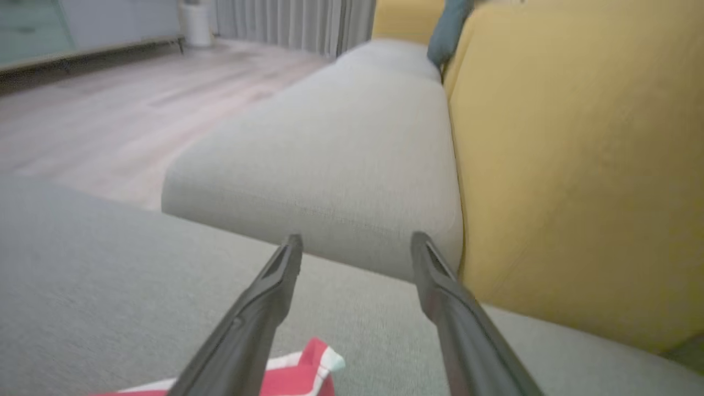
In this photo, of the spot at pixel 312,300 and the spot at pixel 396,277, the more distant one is the spot at pixel 396,277.
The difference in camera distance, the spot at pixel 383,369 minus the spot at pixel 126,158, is -84.5 centimeters.
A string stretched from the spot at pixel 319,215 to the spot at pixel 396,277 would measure 16.0 centimeters.
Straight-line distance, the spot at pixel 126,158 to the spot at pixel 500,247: 133.9 centimeters.
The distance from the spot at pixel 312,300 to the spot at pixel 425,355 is 11.4 centimeters.
